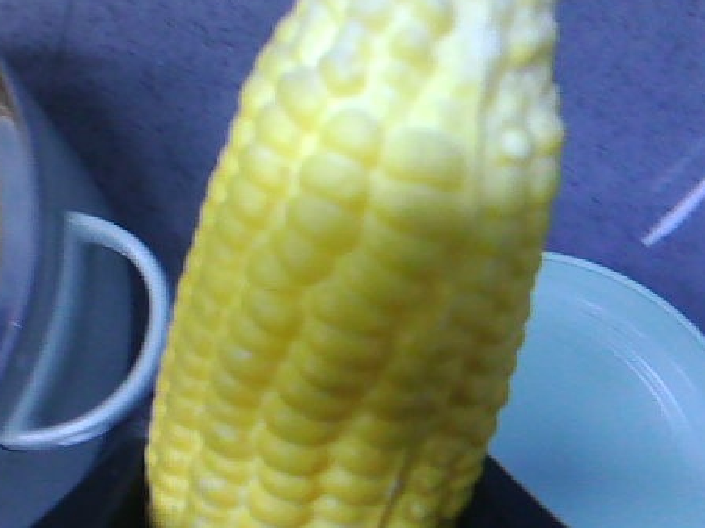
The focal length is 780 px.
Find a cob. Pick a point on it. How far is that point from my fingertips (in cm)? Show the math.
Where the fingertips would meet: at (303, 501), depth ~ 12.0 cm
Cob: at (366, 255), depth ~ 8.0 cm
Ahead = object depth - fingertip depth = 8.0 - 12.0 = -4.0 cm
Right of the fingertips ~ 0.6 cm
Down from the fingertips ~ -3.5 cm
Total distance = sqrt(ahead**2 + right**2 + down**2) = sqrt((-4.0)**2 + 0.6**2 + (-3.5)**2) = 5.3 cm
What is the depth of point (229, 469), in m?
0.093
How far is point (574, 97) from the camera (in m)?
0.394
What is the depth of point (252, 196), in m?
0.084
